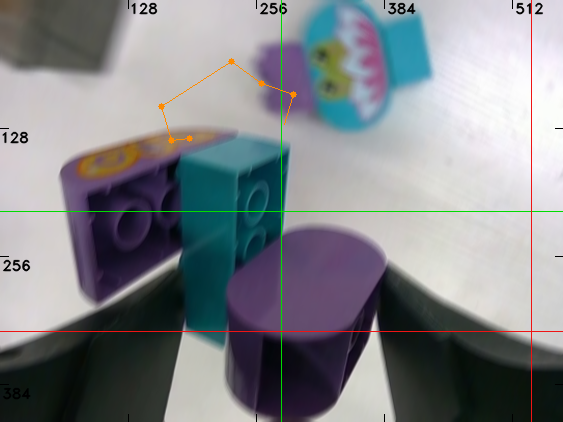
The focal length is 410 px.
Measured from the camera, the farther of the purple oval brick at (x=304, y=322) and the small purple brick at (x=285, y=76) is the small purple brick.
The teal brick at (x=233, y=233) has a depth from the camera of 119 mm.
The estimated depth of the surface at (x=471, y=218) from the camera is 235 mm.
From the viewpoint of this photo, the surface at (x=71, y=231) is 99 mm away.
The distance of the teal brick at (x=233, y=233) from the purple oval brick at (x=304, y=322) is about 33 mm.
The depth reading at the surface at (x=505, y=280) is 237 mm.
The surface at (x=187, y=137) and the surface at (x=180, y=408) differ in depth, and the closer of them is the surface at (x=187, y=137).
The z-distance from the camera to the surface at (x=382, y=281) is 129 mm.
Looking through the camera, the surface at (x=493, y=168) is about 226 mm away.
